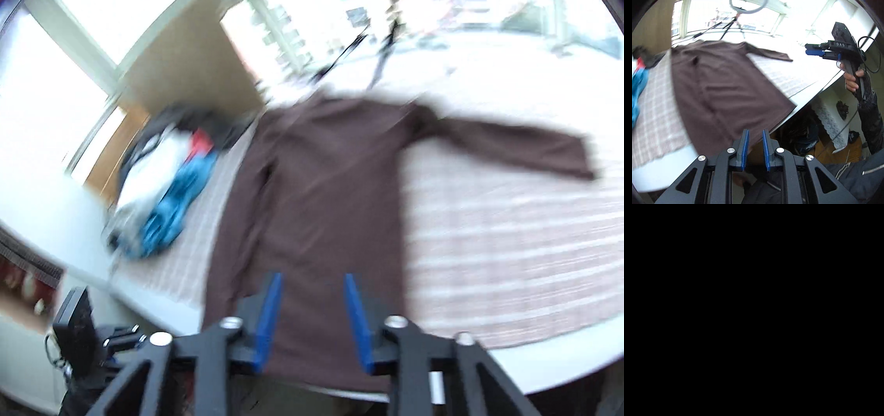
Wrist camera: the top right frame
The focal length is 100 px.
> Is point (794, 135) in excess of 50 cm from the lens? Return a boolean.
true
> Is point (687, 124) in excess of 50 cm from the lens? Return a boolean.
false
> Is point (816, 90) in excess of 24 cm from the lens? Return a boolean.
true
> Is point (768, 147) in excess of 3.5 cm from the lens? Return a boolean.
true
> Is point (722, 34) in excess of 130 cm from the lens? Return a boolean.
false
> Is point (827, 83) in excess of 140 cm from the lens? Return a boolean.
false
